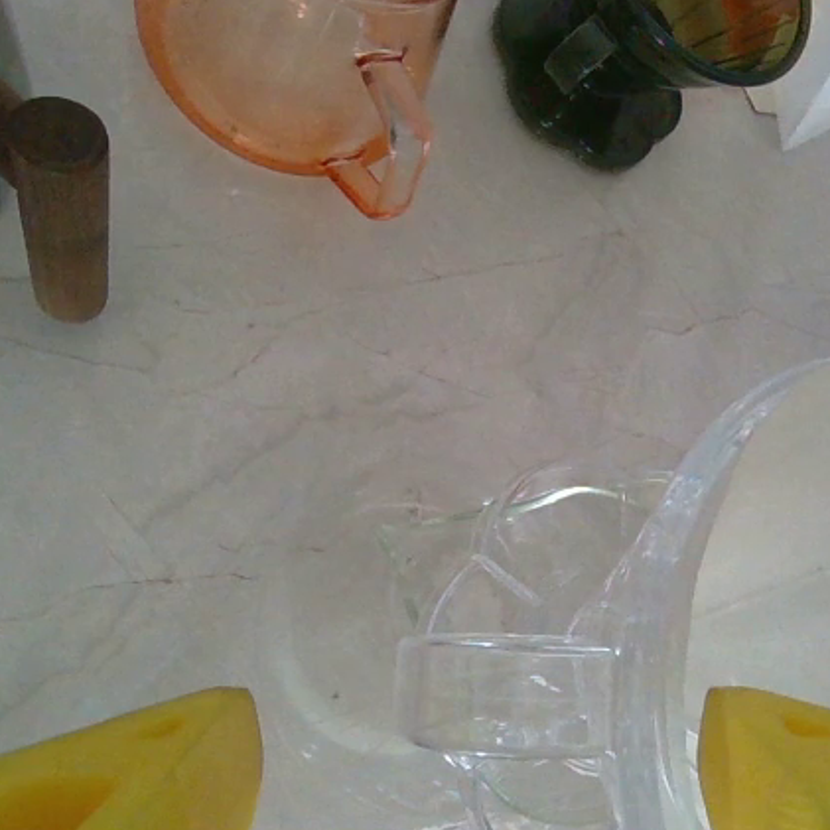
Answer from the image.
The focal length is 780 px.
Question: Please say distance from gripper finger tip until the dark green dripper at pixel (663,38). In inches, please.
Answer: about 9.8 inches

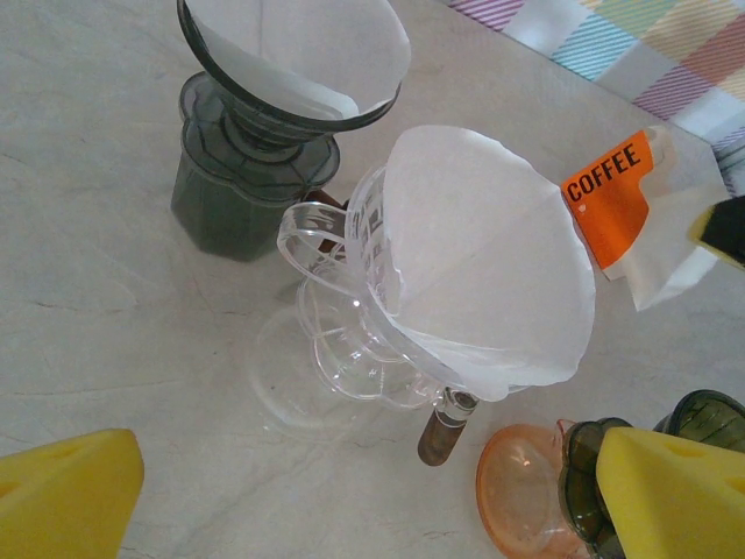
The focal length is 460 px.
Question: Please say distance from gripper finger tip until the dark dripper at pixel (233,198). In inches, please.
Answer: about 7.8 inches

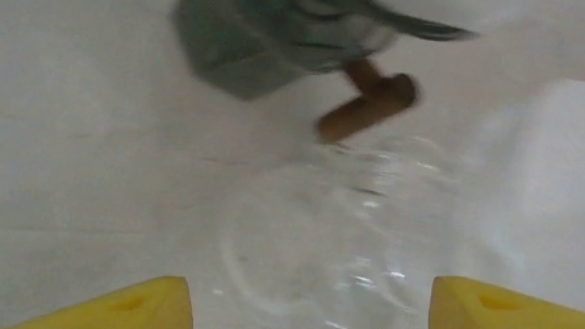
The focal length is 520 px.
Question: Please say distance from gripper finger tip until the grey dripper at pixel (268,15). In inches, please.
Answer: about 5.8 inches

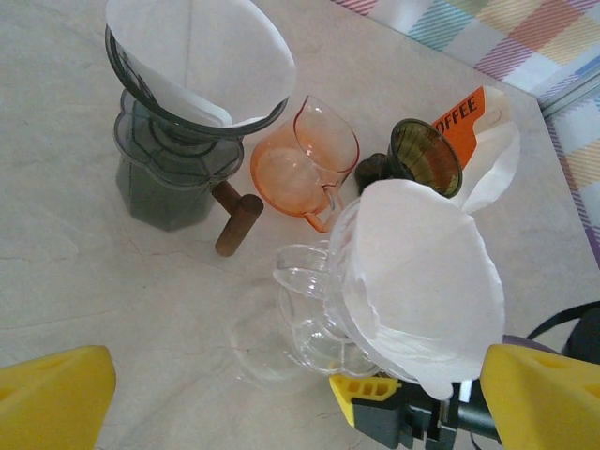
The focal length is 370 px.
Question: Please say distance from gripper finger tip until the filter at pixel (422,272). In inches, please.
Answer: about 4.6 inches

